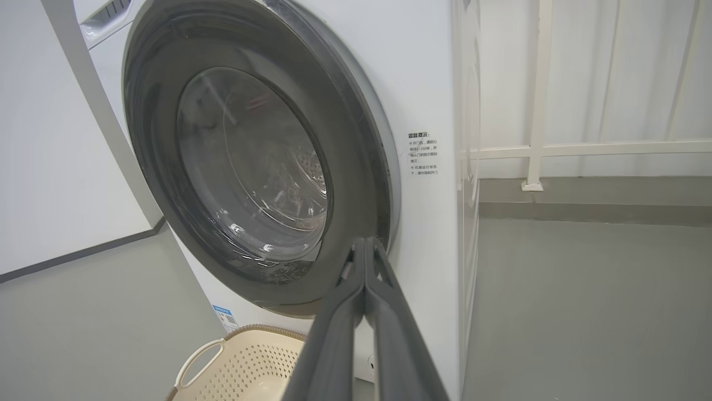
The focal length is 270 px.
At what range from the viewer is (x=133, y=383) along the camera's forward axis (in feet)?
2.029

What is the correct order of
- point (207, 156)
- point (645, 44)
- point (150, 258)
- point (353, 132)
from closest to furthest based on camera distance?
point (353, 132), point (207, 156), point (645, 44), point (150, 258)

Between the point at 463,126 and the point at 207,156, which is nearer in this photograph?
the point at 463,126

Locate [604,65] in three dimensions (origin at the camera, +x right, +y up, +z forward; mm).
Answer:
(723, 384, 756)

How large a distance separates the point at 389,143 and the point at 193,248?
42.6cm

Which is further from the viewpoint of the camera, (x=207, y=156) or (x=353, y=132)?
(x=207, y=156)

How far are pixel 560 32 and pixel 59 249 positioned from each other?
7.451 ft

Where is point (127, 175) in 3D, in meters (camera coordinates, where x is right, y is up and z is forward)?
(-1.131, 0.116, 1.338)

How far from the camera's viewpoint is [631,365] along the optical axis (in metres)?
0.451

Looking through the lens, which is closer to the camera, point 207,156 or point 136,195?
point 207,156

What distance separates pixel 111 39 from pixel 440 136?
0.518 metres

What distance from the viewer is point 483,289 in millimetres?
676

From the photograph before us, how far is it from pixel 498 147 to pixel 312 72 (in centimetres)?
83.6

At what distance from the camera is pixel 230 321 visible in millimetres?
646

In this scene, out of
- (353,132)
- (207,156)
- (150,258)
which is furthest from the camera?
(150,258)

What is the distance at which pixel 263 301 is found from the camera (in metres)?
0.461

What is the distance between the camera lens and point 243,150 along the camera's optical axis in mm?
448

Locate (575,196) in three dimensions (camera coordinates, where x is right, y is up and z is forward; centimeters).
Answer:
(70.1, 0.5, 84.8)

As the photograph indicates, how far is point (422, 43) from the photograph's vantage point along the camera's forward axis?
9.36 inches

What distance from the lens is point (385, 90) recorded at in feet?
0.881

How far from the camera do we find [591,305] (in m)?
0.579

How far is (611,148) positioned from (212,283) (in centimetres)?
115.9

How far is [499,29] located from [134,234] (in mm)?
1847
